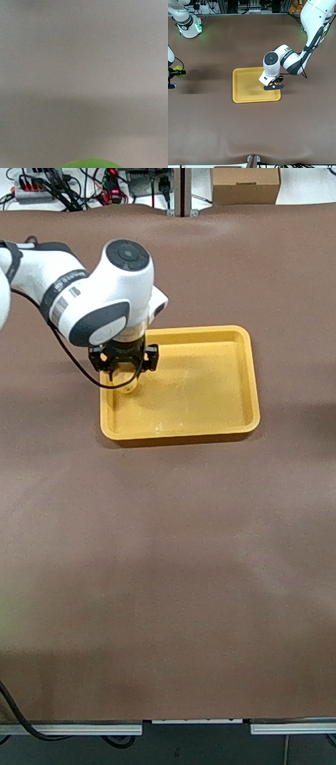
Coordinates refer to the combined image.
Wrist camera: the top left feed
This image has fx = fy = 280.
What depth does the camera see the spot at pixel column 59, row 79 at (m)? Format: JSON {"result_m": 0.228}
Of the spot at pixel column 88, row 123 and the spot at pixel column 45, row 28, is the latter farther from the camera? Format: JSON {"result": false}
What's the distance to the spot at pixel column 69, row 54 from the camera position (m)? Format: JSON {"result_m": 0.218}
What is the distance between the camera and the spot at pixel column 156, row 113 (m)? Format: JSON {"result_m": 0.230}
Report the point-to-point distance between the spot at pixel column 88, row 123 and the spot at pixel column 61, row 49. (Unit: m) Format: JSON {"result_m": 0.071}
